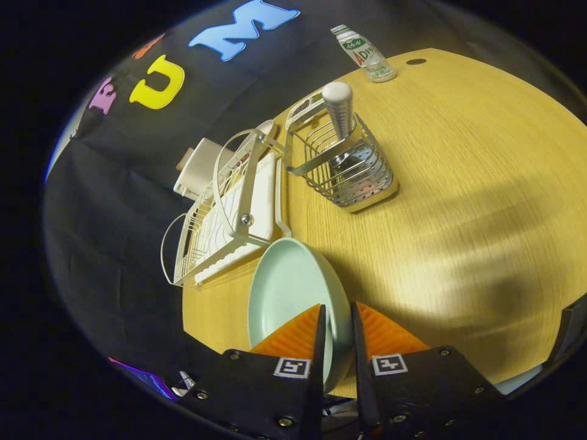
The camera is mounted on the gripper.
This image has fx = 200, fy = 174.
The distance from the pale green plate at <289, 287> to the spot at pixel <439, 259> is 16.3 centimetres.
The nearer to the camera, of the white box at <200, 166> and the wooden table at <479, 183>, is the wooden table.
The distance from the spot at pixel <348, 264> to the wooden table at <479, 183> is 15.2 centimetres.
